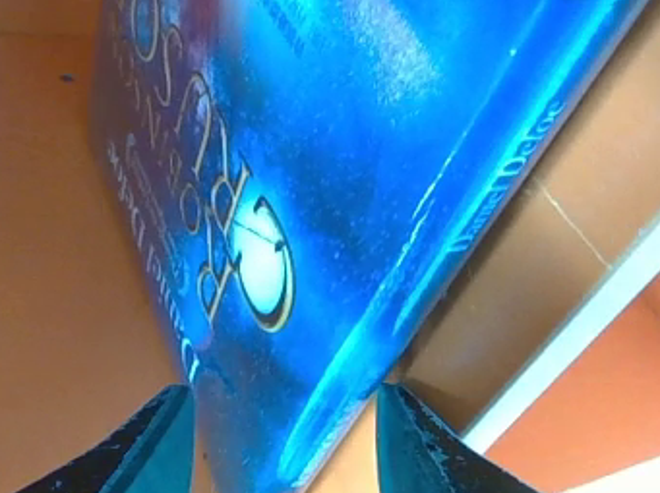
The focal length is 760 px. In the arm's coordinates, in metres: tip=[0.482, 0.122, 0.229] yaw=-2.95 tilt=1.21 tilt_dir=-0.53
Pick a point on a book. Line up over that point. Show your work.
Book: at (362, 18)
Spot straight below the gripper: (304, 395)
Offset right in the image: about 0.022 m
Offset up in the image: about 0.069 m
Image right, in the arm's axes = (cos(yaw), sin(yaw)) = (cos(-2.95), sin(-2.95)) = (-0.982, -0.190)
Image up, in the arm's axes = (-sin(yaw), cos(yaw)) = (0.190, -0.982)
Move = offset right * image right + offset up * image up = 0.022 * (-0.982, -0.190) + 0.069 * (0.190, -0.982) = (-0.008, -0.072) m
Target = tip + move = (0.482, 0.122) + (-0.008, -0.072) = (0.474, 0.050) m
Distance to move = sqrt((-0.008)^2 + (-0.072)^2) = 0.072 m
Lined up already (within 0.02 m)? 0.072 >= 0.02, so no
